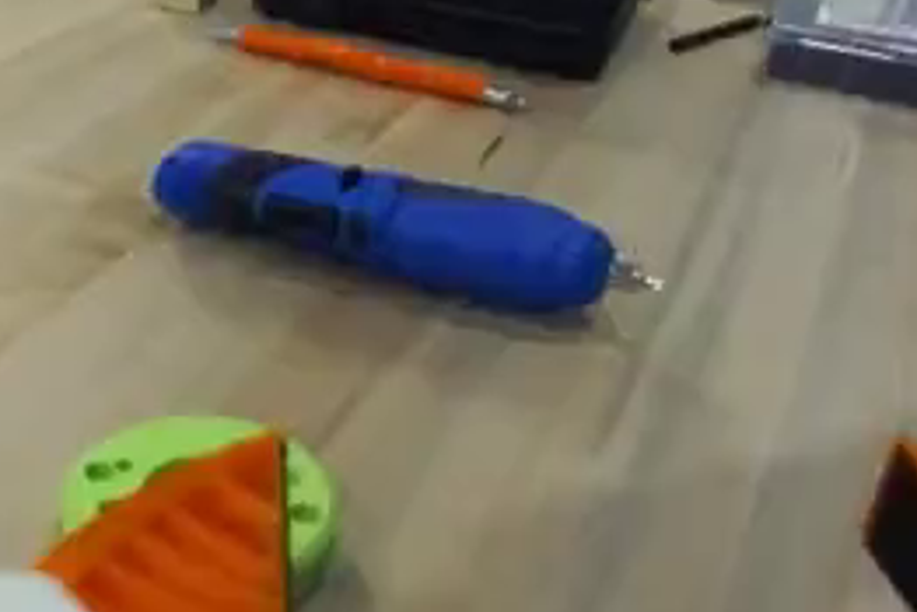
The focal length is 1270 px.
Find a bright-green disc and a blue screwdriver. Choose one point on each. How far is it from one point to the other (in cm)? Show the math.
Bright-green disc: at (103, 466), depth ≈ 42.0 cm
Blue screwdriver: at (491, 246), depth ≈ 52.8 cm
Difference in the image plane ≈ 16.9 cm
Depth difference = 52.8 - 42.0 = 10.8 cm
Straight-line distance = sqrt(difference in the image plane^2 + depth difference^2) = sqrt(16.9^2 + 10.8^2) = 20.1 cm
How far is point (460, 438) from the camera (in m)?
0.478
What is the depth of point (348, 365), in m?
0.512
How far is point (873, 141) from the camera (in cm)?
72.8
